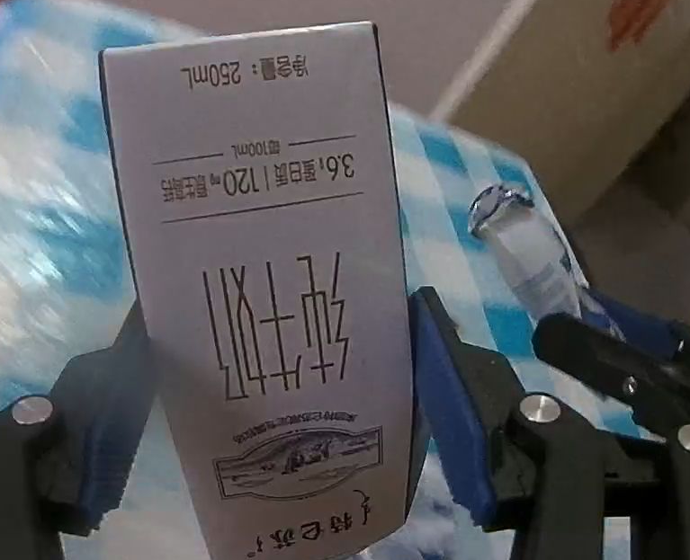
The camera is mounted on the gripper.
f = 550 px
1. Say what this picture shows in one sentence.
The picture shows a pale carton printed with Chinese text between black and blue gripper jaws, over a blue-and-white checked cloth.
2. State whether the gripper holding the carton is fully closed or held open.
Held open, around the carton.
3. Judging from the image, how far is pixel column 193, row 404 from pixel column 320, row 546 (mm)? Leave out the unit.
56
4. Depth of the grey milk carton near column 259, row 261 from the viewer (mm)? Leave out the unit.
101
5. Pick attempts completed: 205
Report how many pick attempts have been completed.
205 pick attempts
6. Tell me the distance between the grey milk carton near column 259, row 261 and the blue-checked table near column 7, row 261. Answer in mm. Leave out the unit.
223
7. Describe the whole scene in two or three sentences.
A pale carton with Chinese text, appearing upside down, sits between the dark jaws of a gripper above a blue-and-white checked cloth. To the right, another dark jaw is next to a small white and blue object with a shiny end. A brown cardboard-like surface with a reddish mark is in the upper right.
